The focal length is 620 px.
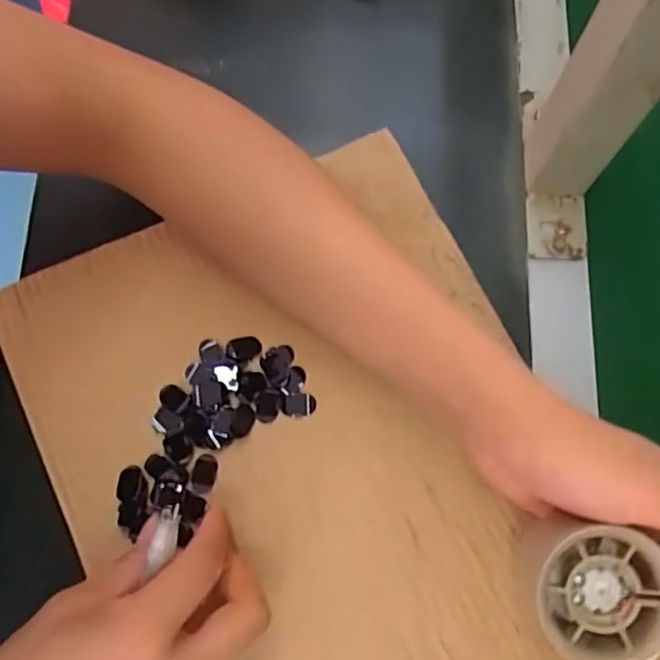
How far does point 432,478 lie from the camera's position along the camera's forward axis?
345 mm

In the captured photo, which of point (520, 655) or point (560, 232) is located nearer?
point (520, 655)

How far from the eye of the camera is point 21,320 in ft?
1.240

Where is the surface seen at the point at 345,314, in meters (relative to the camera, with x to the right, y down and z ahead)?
(0.009, -0.007, 0.315)

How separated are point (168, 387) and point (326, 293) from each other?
4.42 inches

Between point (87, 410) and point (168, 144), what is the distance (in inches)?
6.13

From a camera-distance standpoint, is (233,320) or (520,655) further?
(233,320)

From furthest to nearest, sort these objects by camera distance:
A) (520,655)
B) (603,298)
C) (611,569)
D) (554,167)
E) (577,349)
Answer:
(603,298), (577,349), (554,167), (520,655), (611,569)

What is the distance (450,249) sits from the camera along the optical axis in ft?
1.268

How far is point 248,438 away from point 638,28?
10.91 inches

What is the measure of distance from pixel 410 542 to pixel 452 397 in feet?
0.335

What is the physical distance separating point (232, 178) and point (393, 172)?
128 millimetres

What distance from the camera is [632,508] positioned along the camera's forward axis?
23.6 centimetres

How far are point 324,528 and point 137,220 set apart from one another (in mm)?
219

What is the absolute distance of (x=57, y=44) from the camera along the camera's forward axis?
0.302 m

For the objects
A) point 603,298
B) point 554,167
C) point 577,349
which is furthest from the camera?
point 603,298

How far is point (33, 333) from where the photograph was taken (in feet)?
1.229

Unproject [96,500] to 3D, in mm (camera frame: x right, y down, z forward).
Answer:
(-129, 96, 352)

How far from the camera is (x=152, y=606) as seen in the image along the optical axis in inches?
10.20

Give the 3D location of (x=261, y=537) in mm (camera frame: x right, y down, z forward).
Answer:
(-37, 116, 342)

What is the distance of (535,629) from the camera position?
0.313 meters

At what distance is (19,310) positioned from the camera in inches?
14.99

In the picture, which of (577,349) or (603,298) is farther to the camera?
(603,298)
